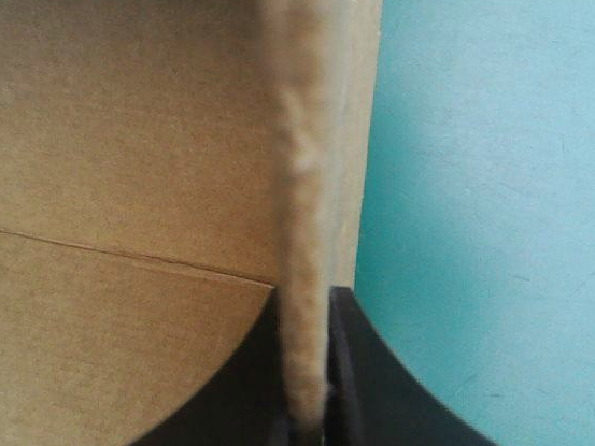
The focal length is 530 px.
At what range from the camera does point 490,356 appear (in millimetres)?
259

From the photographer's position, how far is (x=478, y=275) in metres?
0.26

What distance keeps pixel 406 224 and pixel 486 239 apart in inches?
1.52

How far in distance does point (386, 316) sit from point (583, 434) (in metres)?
0.10

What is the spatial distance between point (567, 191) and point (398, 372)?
199mm

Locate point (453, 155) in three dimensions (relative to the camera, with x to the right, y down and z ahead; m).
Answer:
(0.076, -0.033, 0.256)

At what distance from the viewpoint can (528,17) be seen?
25.3cm

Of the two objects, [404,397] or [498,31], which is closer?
[404,397]

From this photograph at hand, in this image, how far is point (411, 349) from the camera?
0.27 meters

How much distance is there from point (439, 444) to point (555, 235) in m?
0.21

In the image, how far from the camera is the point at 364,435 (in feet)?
0.22

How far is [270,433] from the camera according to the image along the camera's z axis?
6.8cm

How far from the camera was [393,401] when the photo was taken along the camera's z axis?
0.08 m

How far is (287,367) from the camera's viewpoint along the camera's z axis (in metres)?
0.09

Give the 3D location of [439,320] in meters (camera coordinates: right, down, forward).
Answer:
(0.070, 0.048, 0.264)

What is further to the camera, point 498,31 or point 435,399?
point 498,31

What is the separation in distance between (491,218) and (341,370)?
7.48 inches

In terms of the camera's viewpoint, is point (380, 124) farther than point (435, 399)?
Yes

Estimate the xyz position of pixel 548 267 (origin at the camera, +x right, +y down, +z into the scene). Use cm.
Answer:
(11.7, 2.0, 25.0)

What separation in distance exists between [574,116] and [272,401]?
229 millimetres

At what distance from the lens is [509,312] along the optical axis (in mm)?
255
